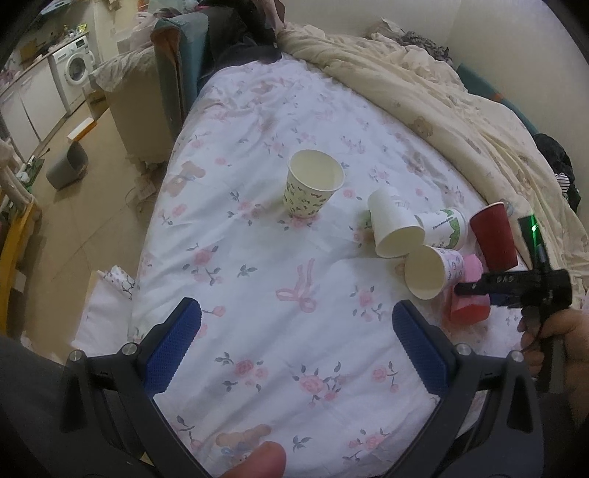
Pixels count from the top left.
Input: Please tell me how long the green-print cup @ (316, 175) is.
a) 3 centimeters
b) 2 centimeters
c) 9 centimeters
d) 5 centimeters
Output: c
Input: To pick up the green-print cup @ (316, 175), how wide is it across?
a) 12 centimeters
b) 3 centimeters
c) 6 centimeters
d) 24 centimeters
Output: c
